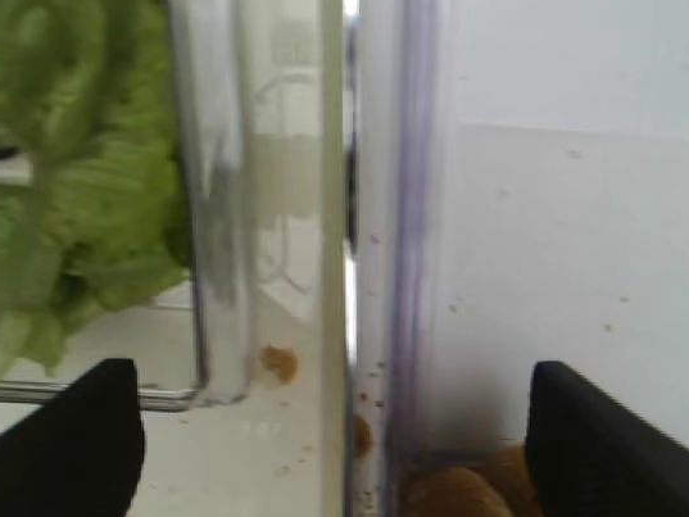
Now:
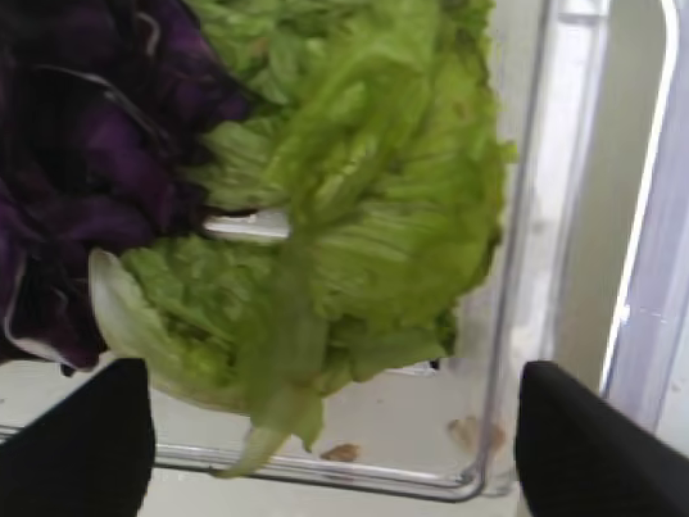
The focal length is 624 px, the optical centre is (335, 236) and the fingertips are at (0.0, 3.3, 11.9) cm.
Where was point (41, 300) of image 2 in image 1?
out of view
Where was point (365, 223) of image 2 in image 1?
[103, 155]
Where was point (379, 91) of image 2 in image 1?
[66, 16]
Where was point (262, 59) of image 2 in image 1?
out of view
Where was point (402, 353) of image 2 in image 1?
[147, 279]
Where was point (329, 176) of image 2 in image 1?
[55, 108]
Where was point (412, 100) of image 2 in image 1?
[90, 20]
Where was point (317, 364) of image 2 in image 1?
[47, 291]
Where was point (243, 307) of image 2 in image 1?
[0, 246]
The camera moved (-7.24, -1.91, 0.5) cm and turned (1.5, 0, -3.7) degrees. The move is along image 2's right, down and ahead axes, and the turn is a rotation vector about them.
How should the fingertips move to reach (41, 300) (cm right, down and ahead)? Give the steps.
In image 1: out of view, so can't triangulate
Depth by eye: about 18.0 cm
Right of the camera = (x - centre x) * depth / focal length = (41 - 335) * 18.0 / 624 = -8.5 cm
Down from the camera = (y - centre y) * depth / focal length = (300 - 236) * 18.0 / 624 = 1.8 cm
From the fingertips = (right, down, depth) - fingertips = (-8.5, 1.8, 18.0) - (0.0, 3.3, 11.9) = (-8.5, -1.5, 6.1) cm
If I closed now, would that point be between the fingertips? no
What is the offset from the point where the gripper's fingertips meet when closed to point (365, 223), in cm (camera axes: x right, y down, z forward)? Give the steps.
In image 1: (103, 155)
Lens distortion: small
Corrected for the turn = (103, 155) rotated by (-1.5, 0, 3.7) degrees = (109, 157)
Parallax in x = 109 - 365 = -256 px
Pixels from centre = 109 - 335 = -226 px
Depth = (focal length * move right - pixels from centre * move ahead) / parallax = (624 * (-7.24) - (-226) * 0.5) / (-256) = (-4517.76 - (-113)) / (-256) = -4404.76 / (-256) = 17.2 cm
Right of the camera = (x - centre x) * depth / focal length = (365 - 335) * 17.2 / 624 = 0.8 cm
Down from the camera = (y - centre y) * depth / focal length = (223 - 236) * 17.2 / 624 = -0.4 cm
From the fingertips = (right, down, depth) - fingertips = (0.8, -0.4, 17.2) - (0.0, 3.3, 11.9) = (0.8, -3.7, 5.3) cm
If I closed now, would that point be between the fingertips? no
